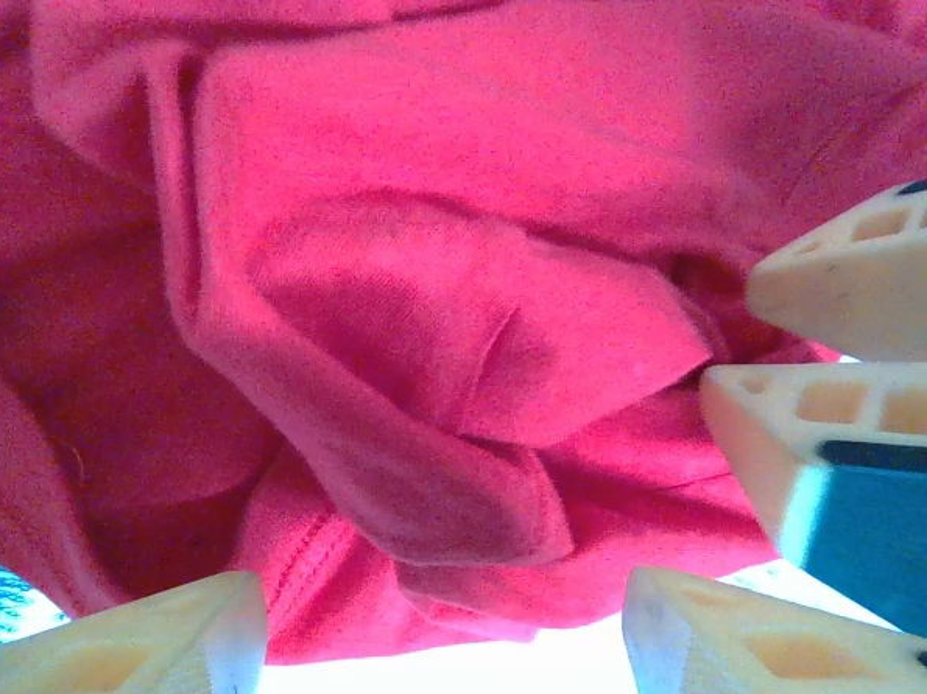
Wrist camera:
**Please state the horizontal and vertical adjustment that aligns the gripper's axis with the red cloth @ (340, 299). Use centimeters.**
1.9 cm to the left / 3.5 cm up

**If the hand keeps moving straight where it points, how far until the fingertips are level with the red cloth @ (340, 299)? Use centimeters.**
3.9 cm

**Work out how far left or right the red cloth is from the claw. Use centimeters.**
1.9 cm to the left

